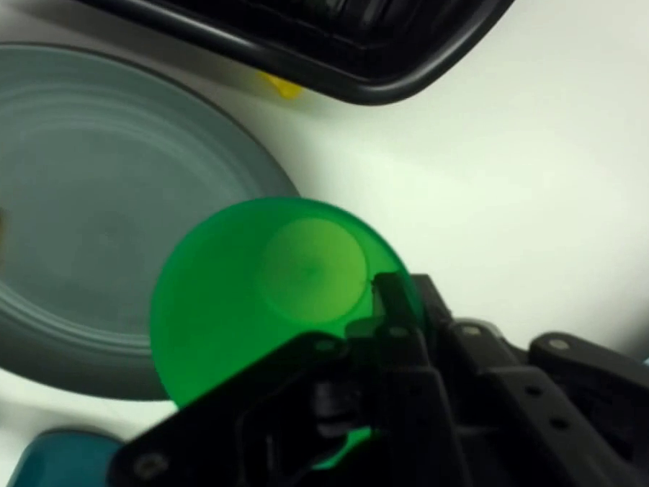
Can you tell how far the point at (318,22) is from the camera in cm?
Approx. 23.4 cm
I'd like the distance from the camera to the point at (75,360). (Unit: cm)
Approx. 36.1 cm
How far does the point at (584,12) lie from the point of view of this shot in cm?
Approx. 23.4 cm
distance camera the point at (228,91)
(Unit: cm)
Approx. 25.8 cm
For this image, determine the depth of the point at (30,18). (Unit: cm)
Approx. 23.7 cm
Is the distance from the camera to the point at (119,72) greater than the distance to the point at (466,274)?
No
